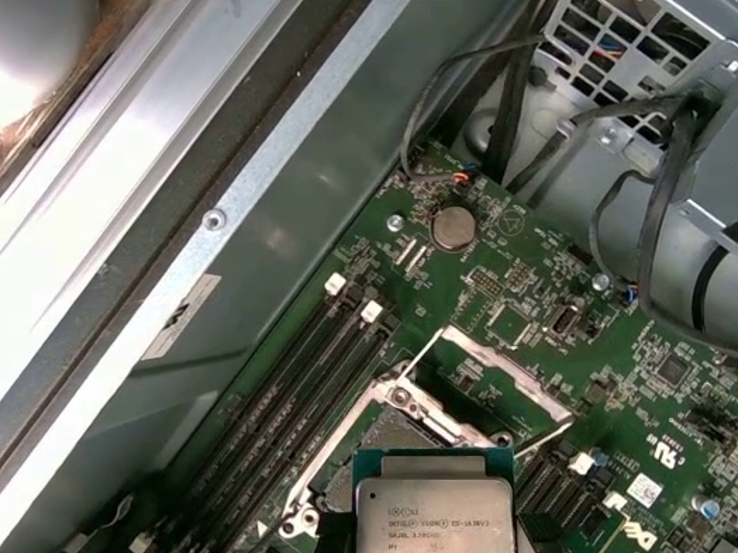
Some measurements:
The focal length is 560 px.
### Compare the depth of the spot at 199,0 and the spot at 454,73; which is closer to the camera? Tell me briefly.
the spot at 454,73

### Give the depth of the spot at 299,425 relative to the camera. Tell me briefly.
I'd say 26.3 cm.

### Say the depth of the spot at 319,308. Tell me briefly.
Depth: 26.4 cm.

### Could you estimate how far the spot at 390,154 is from the camera? Tell me briefly.
The camera is 25.5 cm from the spot at 390,154.

